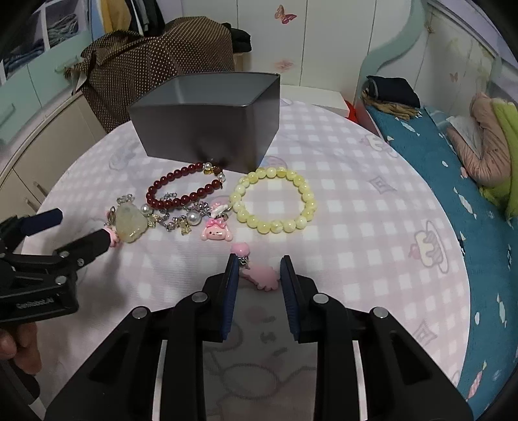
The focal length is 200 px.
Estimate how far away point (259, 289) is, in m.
0.120
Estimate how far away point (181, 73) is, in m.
0.484
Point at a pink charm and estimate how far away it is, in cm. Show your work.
Location: (216, 228)
Edges: (216, 239), (217, 218)
Span in pixels = sqrt((217 - 216)^2 + (239 - 218)^2) = 21 px
Real span ≈ 1.5 cm
Depth = focal length * real span / span in pixels = 200 * 1.5 / 21 = 14.3 cm
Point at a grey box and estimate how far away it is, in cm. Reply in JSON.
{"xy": [222, 119], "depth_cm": 13.9}
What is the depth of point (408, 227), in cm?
14.1
